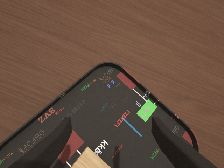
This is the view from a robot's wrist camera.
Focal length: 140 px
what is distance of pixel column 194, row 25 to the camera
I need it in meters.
0.368 m
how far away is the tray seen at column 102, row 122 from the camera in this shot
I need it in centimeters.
22.3 cm
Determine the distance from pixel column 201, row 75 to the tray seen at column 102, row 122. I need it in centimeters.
24.0 cm
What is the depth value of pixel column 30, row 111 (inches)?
8.3 in
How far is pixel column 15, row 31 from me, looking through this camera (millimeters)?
257 mm
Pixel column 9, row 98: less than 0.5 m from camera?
yes
